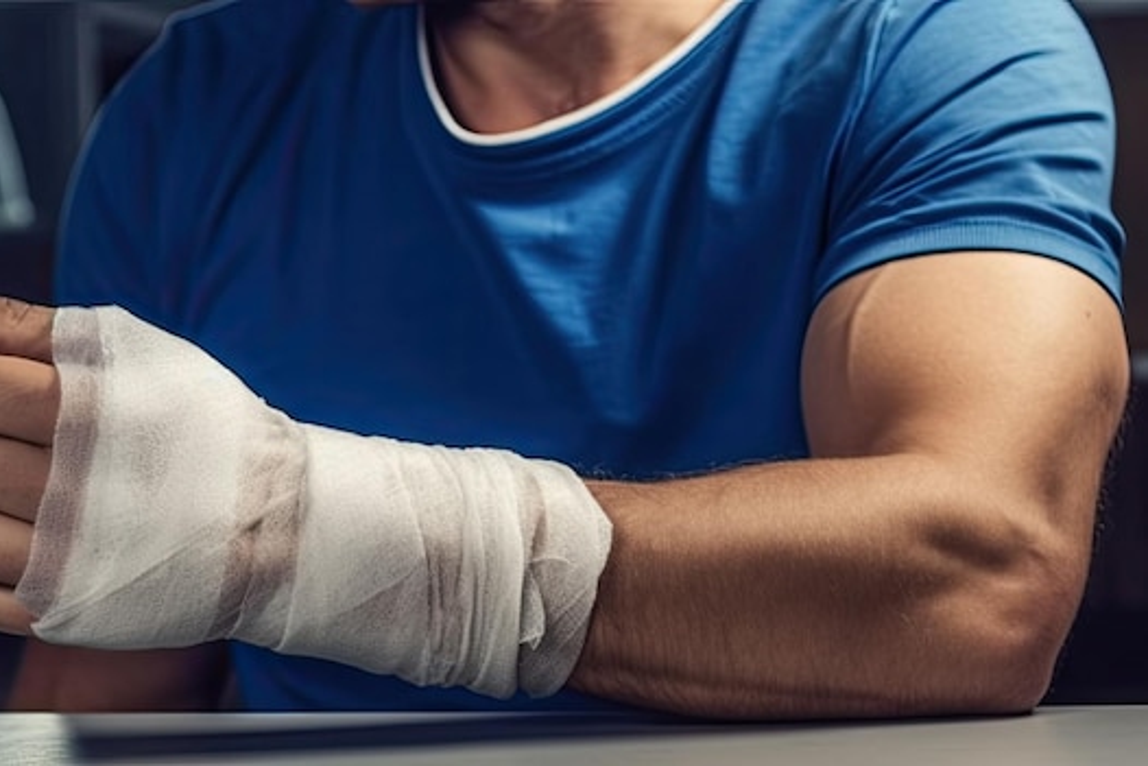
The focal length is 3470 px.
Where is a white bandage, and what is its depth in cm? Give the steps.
Pixel: (297, 527)
Edge pixels: (53, 461), (590, 605)
Size in pixels = √((590 − 53)² + (605 − 461)²) = 556 px
Physical size ≈ 18.5 cm
Depth = focal length × physical size ÷ size in pixels = 3470 × 18.5 ÷ 556 = 115.5 cm
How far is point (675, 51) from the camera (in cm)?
150.2
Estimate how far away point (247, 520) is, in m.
1.144
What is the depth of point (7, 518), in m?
1.171
